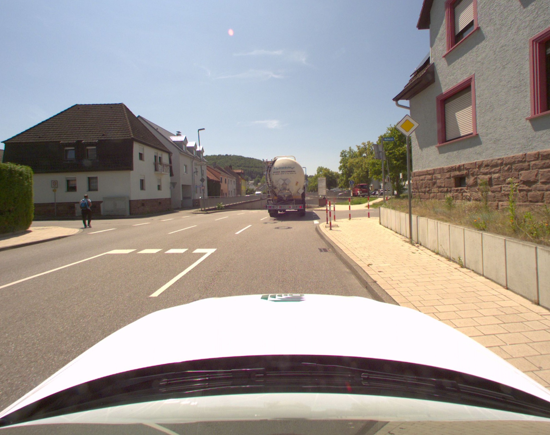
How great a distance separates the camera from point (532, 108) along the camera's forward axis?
561 centimetres

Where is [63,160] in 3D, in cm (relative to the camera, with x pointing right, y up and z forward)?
(-1864, 498, 2340)

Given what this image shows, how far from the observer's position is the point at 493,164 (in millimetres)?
6824

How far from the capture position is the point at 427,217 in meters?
5.99

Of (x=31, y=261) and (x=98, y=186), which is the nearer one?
(x=31, y=261)

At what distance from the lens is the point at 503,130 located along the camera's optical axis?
6462 millimetres

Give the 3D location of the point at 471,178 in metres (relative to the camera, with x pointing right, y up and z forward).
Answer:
(5.75, 1.12, 7.64)

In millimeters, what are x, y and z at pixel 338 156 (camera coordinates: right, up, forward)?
(12727, 11975, 51887)

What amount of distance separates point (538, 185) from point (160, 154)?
31355mm

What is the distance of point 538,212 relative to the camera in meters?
4.60

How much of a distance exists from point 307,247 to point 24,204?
1208 cm

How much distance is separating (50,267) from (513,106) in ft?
36.9

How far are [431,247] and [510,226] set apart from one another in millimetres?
2026

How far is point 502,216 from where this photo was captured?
5.11m

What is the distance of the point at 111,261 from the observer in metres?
6.39

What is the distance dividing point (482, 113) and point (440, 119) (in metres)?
2.00

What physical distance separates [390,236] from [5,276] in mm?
9100

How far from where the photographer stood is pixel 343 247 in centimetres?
698

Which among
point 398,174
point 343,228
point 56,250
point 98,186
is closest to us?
point 56,250

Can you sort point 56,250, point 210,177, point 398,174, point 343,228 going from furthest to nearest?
point 210,177 > point 398,174 > point 343,228 > point 56,250

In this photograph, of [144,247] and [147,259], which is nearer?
[147,259]

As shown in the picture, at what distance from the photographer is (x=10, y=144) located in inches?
924
